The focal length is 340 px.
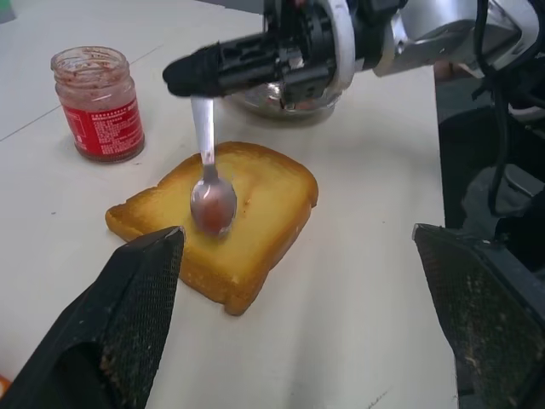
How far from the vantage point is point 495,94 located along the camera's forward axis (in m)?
0.26

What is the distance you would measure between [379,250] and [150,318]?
200mm

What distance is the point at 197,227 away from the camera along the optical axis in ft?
0.70

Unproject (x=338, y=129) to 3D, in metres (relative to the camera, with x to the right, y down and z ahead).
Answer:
(0.071, -0.083, 0.358)

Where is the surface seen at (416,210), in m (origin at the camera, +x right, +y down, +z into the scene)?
(0.120, 0.002, 0.279)

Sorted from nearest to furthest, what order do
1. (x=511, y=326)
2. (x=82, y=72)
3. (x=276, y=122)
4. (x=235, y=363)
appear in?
(x=511, y=326) → (x=235, y=363) → (x=82, y=72) → (x=276, y=122)

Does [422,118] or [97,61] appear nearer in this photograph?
[97,61]

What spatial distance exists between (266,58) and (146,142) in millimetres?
159

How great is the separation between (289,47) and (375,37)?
5.4 centimetres

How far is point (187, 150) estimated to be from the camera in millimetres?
307

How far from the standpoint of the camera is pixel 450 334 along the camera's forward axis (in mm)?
83

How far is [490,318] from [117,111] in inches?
10.49

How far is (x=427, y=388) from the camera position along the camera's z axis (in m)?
0.18

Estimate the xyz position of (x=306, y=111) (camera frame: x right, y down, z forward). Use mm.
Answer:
(35, -100, 348)

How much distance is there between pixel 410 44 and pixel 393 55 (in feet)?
0.04

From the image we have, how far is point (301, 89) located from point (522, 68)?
0.17 metres

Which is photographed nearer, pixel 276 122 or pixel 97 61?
pixel 97 61

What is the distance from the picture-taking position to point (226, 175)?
258 millimetres

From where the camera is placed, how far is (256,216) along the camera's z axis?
0.23 meters

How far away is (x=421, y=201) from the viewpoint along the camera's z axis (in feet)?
0.95

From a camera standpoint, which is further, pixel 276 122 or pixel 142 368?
pixel 276 122

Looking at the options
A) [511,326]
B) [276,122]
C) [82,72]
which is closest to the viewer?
[511,326]

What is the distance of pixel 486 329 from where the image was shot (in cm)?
7.0
